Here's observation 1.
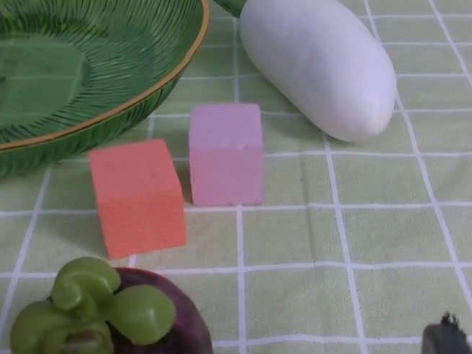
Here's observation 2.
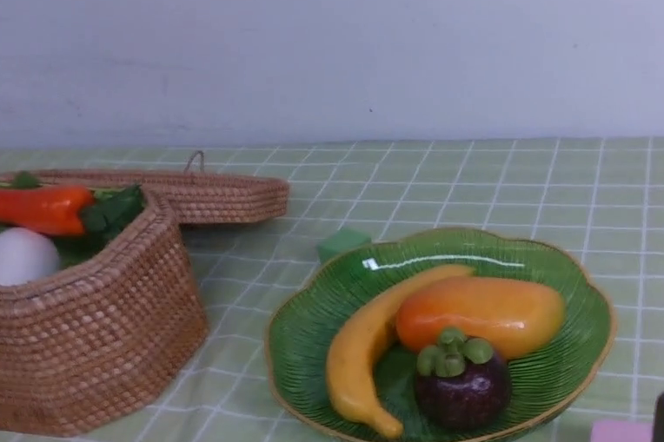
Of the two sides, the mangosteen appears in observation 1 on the left.
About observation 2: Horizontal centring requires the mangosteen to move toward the left.
